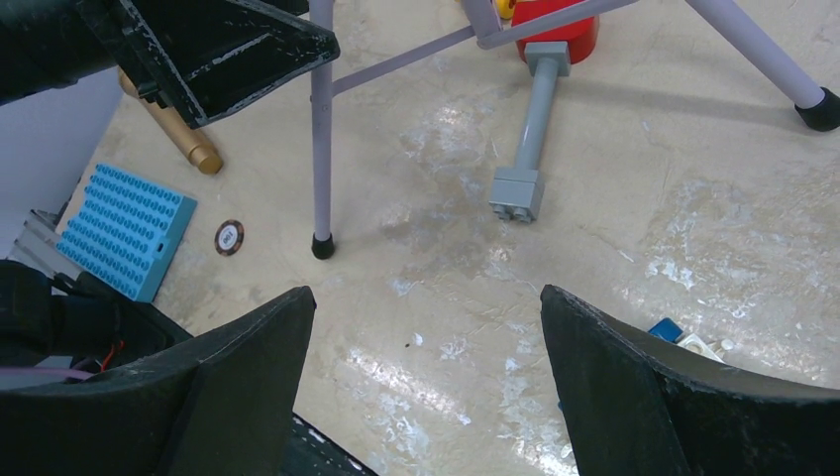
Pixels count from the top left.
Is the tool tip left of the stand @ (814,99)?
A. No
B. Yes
B. Yes
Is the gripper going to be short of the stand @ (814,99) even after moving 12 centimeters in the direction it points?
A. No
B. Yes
B. Yes
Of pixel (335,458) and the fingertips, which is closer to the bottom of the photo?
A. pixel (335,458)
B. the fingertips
A. pixel (335,458)
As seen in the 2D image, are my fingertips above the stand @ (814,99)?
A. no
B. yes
A. no
